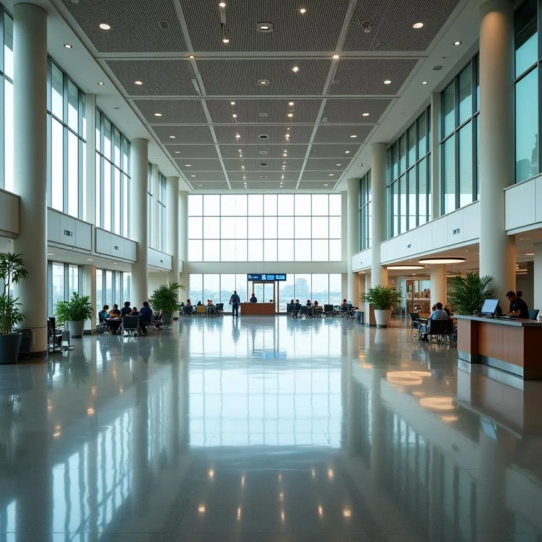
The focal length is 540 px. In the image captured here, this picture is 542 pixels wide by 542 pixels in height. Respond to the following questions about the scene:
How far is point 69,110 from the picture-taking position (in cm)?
1705

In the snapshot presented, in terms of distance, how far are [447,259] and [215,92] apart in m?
10.2

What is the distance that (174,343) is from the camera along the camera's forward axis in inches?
636

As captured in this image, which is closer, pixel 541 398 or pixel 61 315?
pixel 541 398

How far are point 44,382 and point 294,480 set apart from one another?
6154 mm

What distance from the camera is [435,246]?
17.7 metres

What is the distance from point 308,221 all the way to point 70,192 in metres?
23.5

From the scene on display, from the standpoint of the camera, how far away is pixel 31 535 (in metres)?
3.32

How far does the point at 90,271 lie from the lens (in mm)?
21933

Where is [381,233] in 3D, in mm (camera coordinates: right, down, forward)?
(5125, -1734, 25149)

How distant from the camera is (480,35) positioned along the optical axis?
12.5 m

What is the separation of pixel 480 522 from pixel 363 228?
2897 cm

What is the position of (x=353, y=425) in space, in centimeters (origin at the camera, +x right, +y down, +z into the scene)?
(92, 174, 615)

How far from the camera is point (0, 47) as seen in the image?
41.0 feet

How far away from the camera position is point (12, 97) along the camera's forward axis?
12686 mm

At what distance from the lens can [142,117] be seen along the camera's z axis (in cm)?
2004

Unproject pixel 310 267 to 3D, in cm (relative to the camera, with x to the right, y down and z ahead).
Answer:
(277, -25, 3838)

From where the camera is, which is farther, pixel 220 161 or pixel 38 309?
pixel 220 161

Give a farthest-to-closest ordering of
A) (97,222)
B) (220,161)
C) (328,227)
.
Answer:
(328,227) → (220,161) → (97,222)

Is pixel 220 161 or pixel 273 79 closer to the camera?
pixel 273 79

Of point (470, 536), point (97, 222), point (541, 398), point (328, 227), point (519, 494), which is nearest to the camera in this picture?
point (470, 536)

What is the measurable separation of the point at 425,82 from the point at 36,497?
16.3 metres

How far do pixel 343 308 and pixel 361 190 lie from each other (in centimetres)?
723
